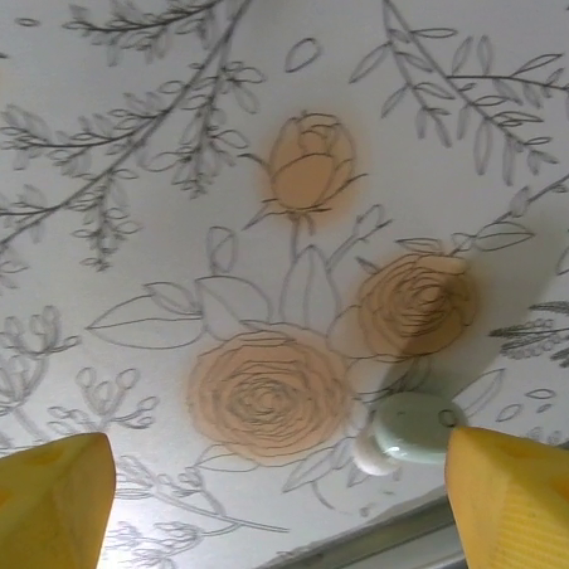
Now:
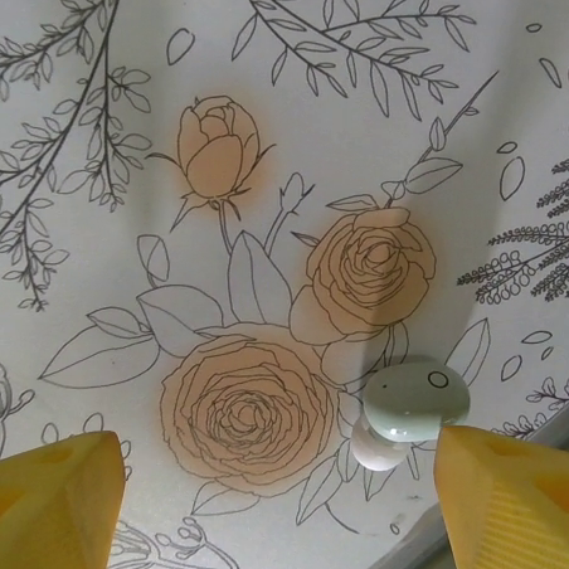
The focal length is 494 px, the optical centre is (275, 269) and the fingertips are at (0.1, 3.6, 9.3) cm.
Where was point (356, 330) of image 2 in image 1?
[386, 353]
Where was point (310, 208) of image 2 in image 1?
[380, 240]
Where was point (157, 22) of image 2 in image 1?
[287, 25]
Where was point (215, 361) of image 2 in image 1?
[252, 350]
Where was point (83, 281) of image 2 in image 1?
[149, 254]
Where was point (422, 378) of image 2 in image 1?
[431, 412]
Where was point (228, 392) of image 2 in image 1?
[256, 378]
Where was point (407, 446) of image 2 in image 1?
[400, 462]
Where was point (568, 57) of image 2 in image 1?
out of view
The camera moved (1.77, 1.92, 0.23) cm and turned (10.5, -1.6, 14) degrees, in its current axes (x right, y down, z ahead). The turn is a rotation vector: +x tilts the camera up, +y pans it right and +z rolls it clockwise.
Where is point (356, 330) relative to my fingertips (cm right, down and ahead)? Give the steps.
In image 1: (386, 353)
Lens distortion: small
Corrected for the turn = (386, 353) rotated by (-10.5, 1.6, -14) degrees = (435, 417)
Shift in y = 417 − 330 = 87 px
Pixels from centre = 417 − 269 = 148 px
Depth = (focal length × move down − pixels from centre × move ahead) ÷ shift = (494 × 1.92 − 148 × 0.23) ÷ 87 = (948.48 − 34.04) ÷ 87 = 914.44 ÷ 87 = 10.5 cm
Right of the camera = (x − centre x) × depth ÷ focal length = (356 − 275) × 10.5 ÷ 494 = 1.7 cm
Down from the camera = (y − centre y) × depth ÷ focal length = (330 − 269) × 10.5 ÷ 494 = 1.3 cm
Offset = (right, down, depth) − fingertips = (1.7, 1.3, 10.5) − (0.1, 3.6, 9.3) = (1.6, -2.3, 1.2) cm
Is that point where the fingertips would close? no
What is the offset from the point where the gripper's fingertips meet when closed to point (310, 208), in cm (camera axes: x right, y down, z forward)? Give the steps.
In image 1: (380, 240)
Lens distortion: small
Corrected for the turn = (380, 240) rotated by (-10.5, 1.6, -14) degrees = (395, 304)
Shift in y = 304 − 208 = 96 px
Pixels from centre = 304 − 269 = 35 px
Depth = (focal length × move down − pixels from centre × move ahead) ÷ shift = (494 × 1.92 − 35 × 0.23) ÷ 96 = (948.48 − 8.05) ÷ 96 = 940.43 ÷ 96 = 9.8 cm
Right of the camera = (x − centre x) × depth ÷ focal length = (310 − 275) × 9.8 ÷ 494 = 0.7 cm
Down from the camera = (y − centre y) × depth ÷ focal length = (208 − 269) × 9.8 ÷ 494 = -1.2 cm
Offset = (right, down, depth) − fingertips = (0.7, -1.2, 9.8) − (0.1, 3.6, 9.3) = (0.6, -4.8, 0.5) cm
Is that point where the fingertips would close? no
